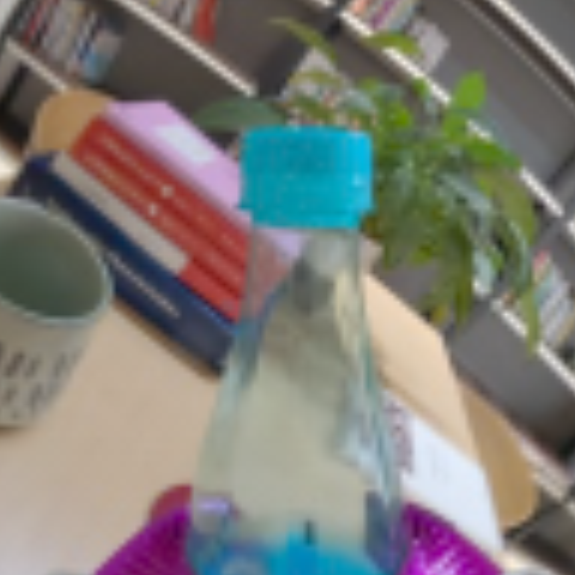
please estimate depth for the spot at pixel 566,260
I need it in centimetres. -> 204.9 centimetres.
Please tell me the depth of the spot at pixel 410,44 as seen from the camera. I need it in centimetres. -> 66.8 centimetres.
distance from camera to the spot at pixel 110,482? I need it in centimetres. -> 28.6 centimetres.
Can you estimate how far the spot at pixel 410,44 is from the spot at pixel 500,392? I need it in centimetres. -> 202.0 centimetres.
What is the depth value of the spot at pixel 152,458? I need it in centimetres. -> 32.4 centimetres.
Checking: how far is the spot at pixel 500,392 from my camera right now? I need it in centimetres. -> 230.7 centimetres.
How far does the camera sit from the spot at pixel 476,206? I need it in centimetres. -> 51.9 centimetres.
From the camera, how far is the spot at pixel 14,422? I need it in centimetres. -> 24.7 centimetres.
